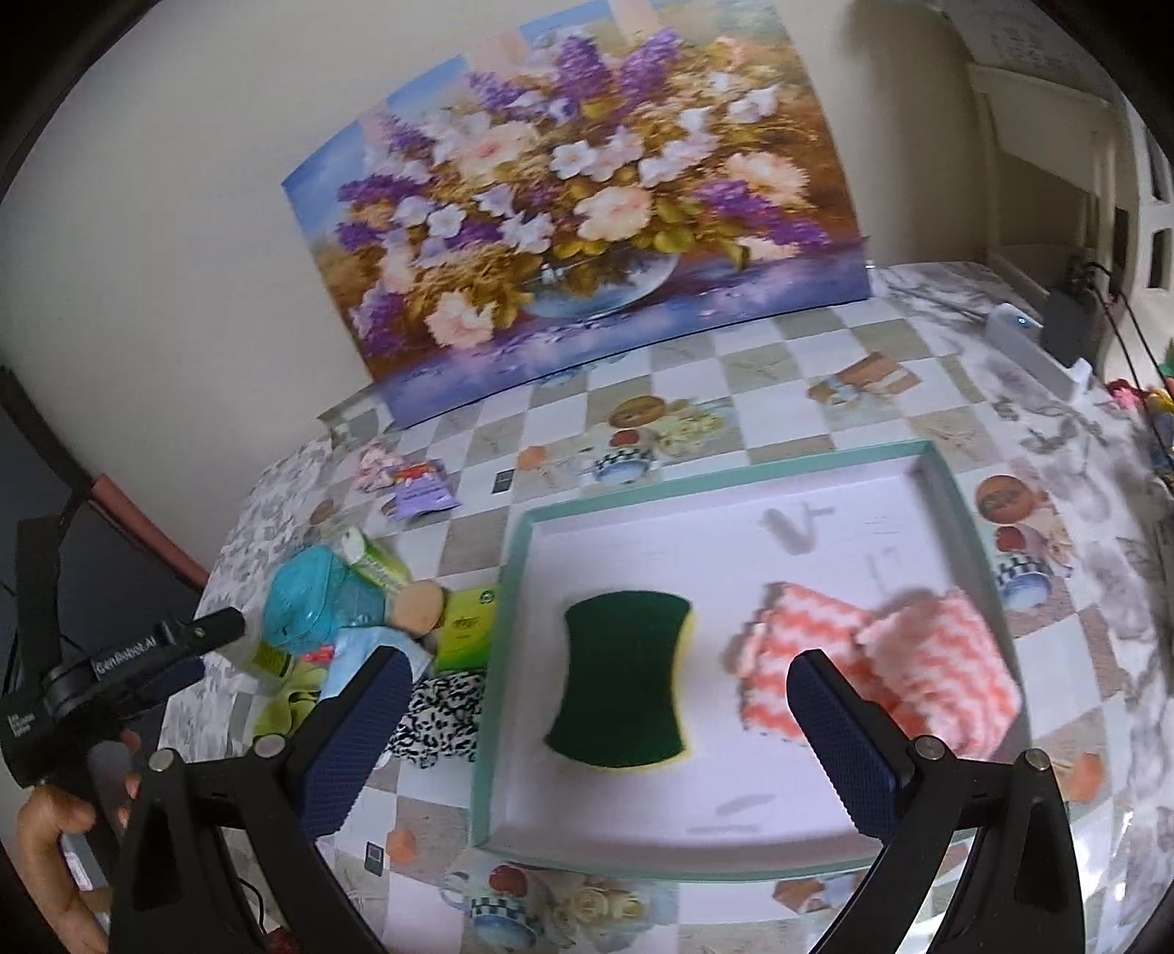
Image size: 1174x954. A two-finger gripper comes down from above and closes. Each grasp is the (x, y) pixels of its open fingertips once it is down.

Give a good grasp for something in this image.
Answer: [[400, 534], [451, 466]]

